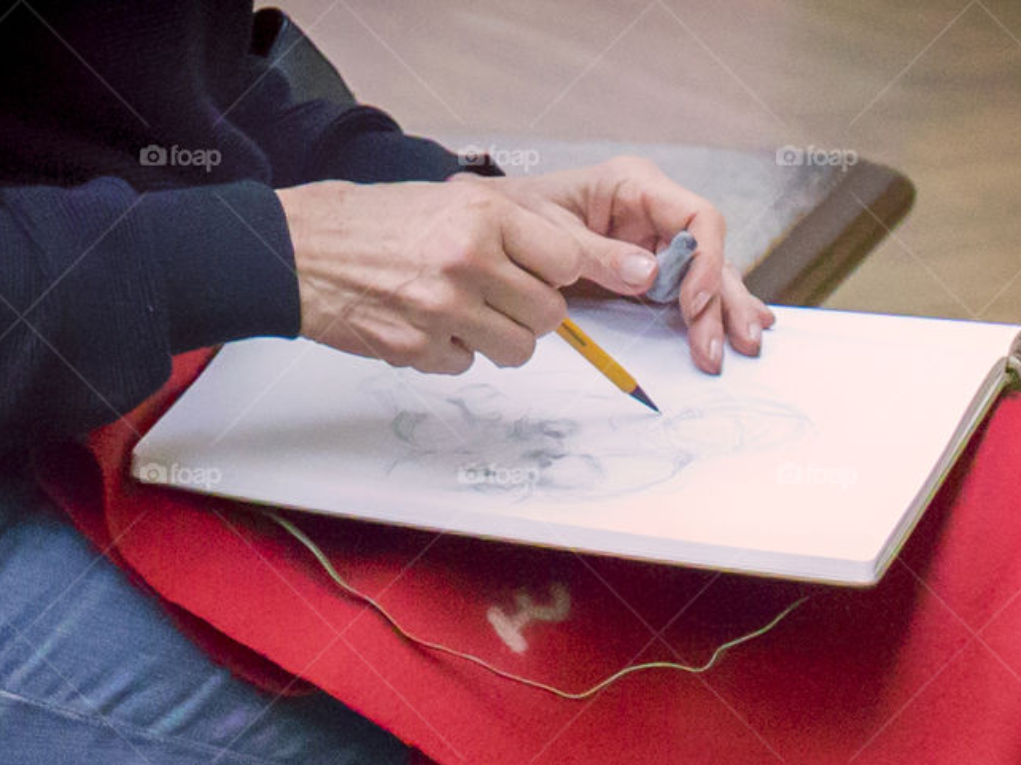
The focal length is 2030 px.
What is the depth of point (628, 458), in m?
0.78
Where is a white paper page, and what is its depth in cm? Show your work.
Pixel: (593, 442)
Opposite edges: (142, 442), (950, 436)
Span in pixels = √((950 − 142)² + (442 − 436)²) = 808 px
Physical span ≈ 31.8 cm
Depth = focal length × physical span ÷ span in pixels = 2030 × 31.8 ÷ 808 = 79.9 cm
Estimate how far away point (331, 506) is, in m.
0.76
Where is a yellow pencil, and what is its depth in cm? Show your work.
Pixel: (605, 363)
Opposite edges: (560, 325), (660, 412)
Span in pixels = √((660 − 560)² + (412 − 325)²) = 133 px
Physical span ≈ 5.3 cm
Depth = focal length × physical span ÷ span in pixels = 2030 × 5.3 ÷ 133 = 80.9 cm
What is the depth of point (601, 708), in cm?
74.4
